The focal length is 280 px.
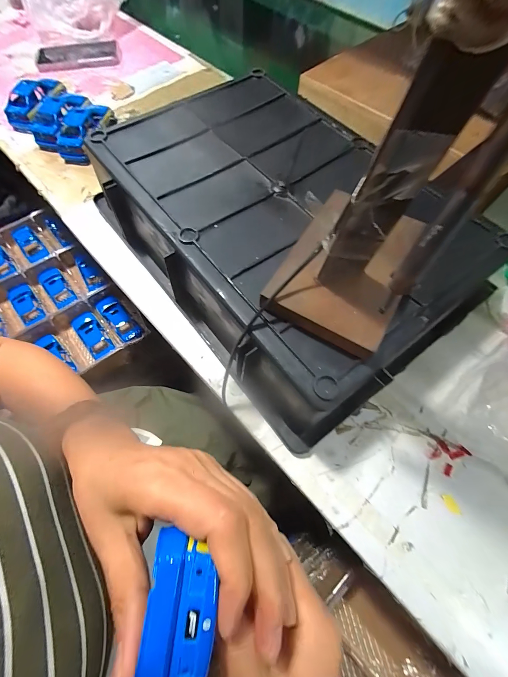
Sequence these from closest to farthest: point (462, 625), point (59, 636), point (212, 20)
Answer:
point (59, 636) → point (462, 625) → point (212, 20)

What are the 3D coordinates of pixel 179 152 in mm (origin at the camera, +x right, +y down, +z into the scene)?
(-90, -214, 334)

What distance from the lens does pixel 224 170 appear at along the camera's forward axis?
1.066 ft

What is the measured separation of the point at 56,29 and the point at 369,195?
0.879 metres

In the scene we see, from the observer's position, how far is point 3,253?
640mm

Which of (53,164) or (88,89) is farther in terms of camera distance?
(88,89)

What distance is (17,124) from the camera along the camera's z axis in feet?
1.596

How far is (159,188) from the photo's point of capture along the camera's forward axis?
0.303 metres

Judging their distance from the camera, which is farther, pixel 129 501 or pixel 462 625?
pixel 462 625

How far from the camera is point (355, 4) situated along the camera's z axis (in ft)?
2.905

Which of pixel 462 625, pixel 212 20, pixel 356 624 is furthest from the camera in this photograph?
pixel 212 20

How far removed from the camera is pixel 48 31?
62.3cm

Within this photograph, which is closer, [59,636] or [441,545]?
[59,636]

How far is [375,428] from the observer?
0.957 feet

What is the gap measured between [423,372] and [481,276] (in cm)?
10.9

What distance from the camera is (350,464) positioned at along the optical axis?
0.273m

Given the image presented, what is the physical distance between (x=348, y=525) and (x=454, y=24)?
1.036 feet

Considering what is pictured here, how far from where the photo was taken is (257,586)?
0.106 metres

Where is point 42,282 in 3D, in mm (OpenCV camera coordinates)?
(-479, -121, 598)

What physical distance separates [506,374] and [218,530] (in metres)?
0.365

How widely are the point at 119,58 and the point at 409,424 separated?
908 mm

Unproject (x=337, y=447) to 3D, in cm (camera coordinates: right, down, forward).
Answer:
(8.4, 11.5, 28.0)

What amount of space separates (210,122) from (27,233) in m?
0.584
